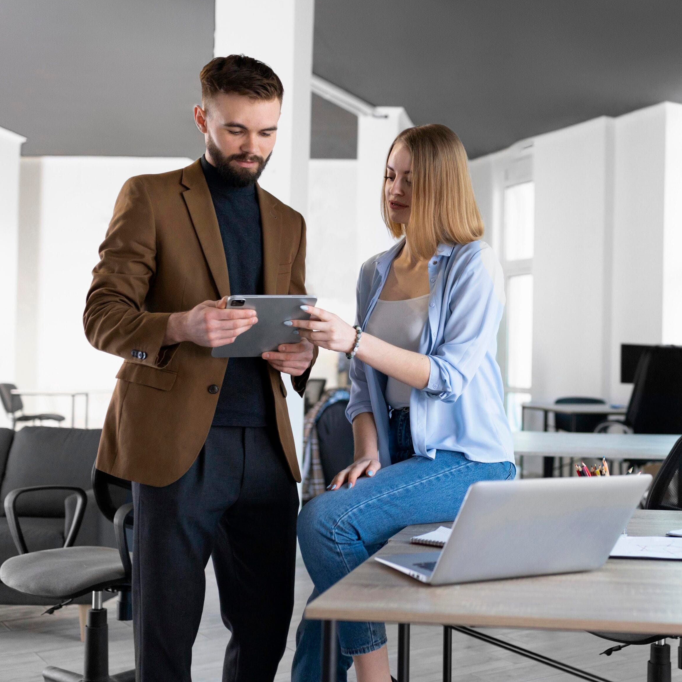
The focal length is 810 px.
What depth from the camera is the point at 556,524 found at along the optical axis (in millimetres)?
1123

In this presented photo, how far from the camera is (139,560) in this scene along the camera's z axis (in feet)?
5.53

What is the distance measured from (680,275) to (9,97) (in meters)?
7.29

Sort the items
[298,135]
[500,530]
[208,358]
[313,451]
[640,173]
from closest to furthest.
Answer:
[500,530] < [208,358] < [313,451] < [298,135] < [640,173]

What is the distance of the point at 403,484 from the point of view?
163 cm

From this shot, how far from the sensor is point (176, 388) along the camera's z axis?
1646 mm

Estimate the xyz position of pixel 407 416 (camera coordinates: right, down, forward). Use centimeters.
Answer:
(15, 17, 183)

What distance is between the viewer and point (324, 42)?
22.7ft

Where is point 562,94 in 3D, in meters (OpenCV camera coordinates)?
(2.16, -2.40, 7.93)

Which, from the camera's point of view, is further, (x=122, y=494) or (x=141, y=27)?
(x=141, y=27)

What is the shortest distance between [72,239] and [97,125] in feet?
6.82

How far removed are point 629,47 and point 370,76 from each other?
2.28m

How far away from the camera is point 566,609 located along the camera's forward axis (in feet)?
3.39

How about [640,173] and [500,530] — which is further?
[640,173]

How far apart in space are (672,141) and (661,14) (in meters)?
2.06

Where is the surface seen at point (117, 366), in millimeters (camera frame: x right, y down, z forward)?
(-3056, 351, 11131)

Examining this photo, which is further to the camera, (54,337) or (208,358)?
(54,337)

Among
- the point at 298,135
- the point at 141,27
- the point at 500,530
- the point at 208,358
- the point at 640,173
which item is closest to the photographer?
the point at 500,530

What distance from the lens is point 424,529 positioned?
1.56 m

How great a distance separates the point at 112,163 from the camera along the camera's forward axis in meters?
11.4

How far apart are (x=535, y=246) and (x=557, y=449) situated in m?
6.02

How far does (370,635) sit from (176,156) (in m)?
10.4

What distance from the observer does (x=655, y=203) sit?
806 centimetres
